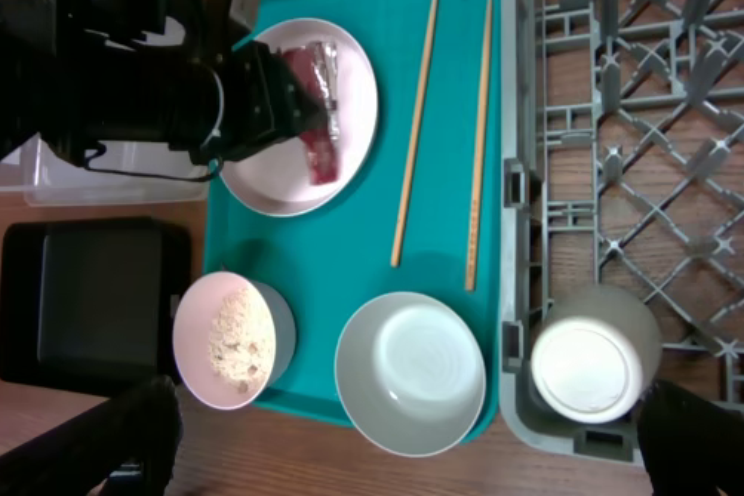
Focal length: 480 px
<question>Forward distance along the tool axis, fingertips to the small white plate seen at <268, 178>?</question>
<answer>37.3cm</answer>
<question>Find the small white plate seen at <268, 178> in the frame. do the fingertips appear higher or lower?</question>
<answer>lower</answer>
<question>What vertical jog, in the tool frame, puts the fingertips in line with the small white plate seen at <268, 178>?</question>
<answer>down 8.0cm</answer>
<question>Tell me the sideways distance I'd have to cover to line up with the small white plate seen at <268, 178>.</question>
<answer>left 13.8cm</answer>
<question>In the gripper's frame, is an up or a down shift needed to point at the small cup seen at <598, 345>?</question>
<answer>down</answer>
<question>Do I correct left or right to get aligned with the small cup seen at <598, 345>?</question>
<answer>right</answer>
